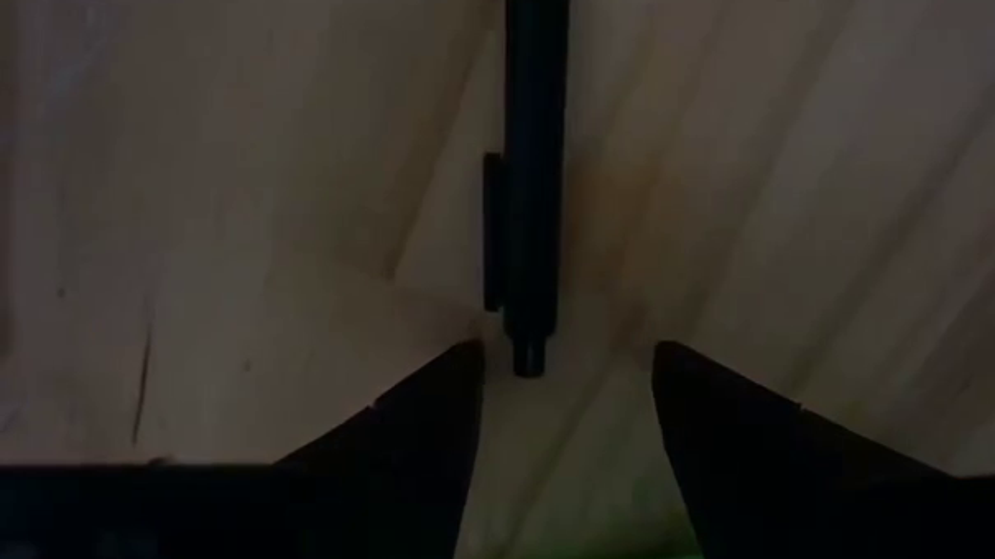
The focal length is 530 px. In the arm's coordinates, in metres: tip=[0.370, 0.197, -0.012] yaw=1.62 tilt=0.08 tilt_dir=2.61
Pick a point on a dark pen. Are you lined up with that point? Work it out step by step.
Dark pen: pixel (533, 158)
Where the gripper would land: (578, 370)
Offset right in the picture: about -0.010 m
Offset up in the picture: about 0.044 m
Picture right, in the arm's axes = (cos(yaw), sin(yaw)) = (cos(1.62), sin(1.62)) = (-0.049, 0.999)
Picture up, in the arm's axes = (-sin(yaw), cos(yaw)) = (-0.999, -0.049)
Move = offset right * picture right + offset up * picture up = -0.010 * (-0.049, 0.999) + 0.044 * (-0.999, -0.049) = (-0.043, -0.012) m
New position = tip + move = (0.370, 0.197) + (-0.043, -0.012) = (0.327, 0.185) m
Distance to move = sqrt((-0.043)^2 + (-0.012)^2) = 0.045 m
Lined up (within 0.02 m)? 0.045 >= 0.02, so no
